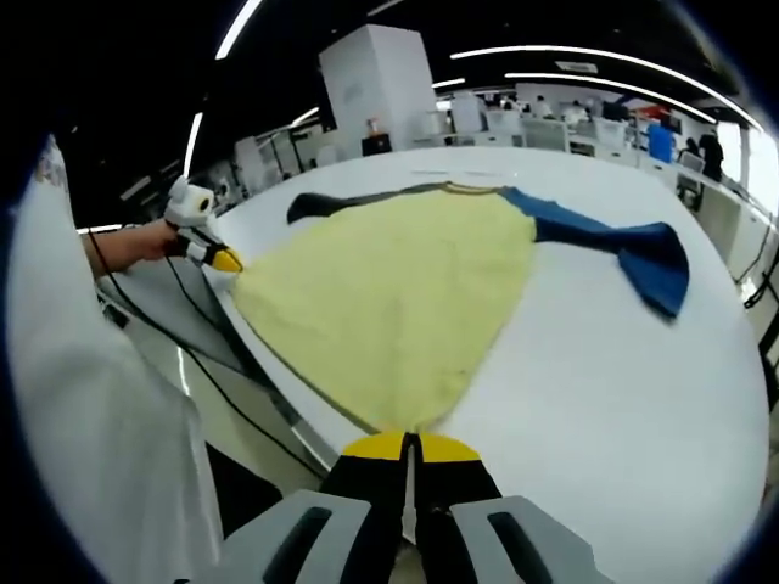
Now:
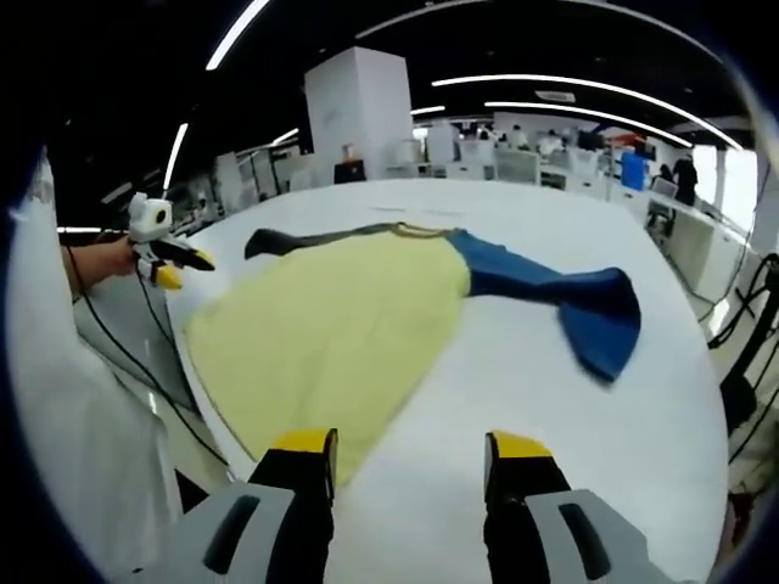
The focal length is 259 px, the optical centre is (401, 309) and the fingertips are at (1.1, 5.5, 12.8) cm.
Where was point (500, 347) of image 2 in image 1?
[576, 285]
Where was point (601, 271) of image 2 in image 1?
[650, 225]
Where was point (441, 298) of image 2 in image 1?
[510, 245]
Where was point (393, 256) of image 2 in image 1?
[450, 210]
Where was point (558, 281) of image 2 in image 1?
[614, 231]
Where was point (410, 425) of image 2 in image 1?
[505, 358]
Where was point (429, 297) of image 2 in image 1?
[498, 245]
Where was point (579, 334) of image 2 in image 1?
[640, 278]
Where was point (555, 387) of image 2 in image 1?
[630, 320]
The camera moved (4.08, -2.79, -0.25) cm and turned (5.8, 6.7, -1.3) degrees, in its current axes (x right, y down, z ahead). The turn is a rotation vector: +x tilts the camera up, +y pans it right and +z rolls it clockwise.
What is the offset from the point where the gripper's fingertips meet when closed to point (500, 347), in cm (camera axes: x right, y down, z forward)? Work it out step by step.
Same point in image 1: (576, 285)
Lens distortion: too large to triangulate
Depth ~ 19.5 cm
Right of the camera ~ 8.0 cm
Down from the camera ~ 3.1 cm
From the fingertips = (right, down, depth) - fingertips = (8.0, 3.1, 19.5) - (1.1, 5.5, 12.8) = (6.9, -2.4, 6.7) cm
Would the fingertips close on that exact spot? no
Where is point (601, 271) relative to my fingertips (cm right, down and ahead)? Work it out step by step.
Same point in image 1: (650, 225)
Lens distortion: too large to triangulate
Depth ~ 21.7 cm
Right of the camera ~ 21.8 cm
Down from the camera ~ -4.1 cm
From the fingertips = (right, down, depth) - fingertips = (21.8, -4.1, 21.7) - (1.1, 5.5, 12.8) = (20.7, -9.6, 8.9) cm
Would the fingertips close on that exact spot? no
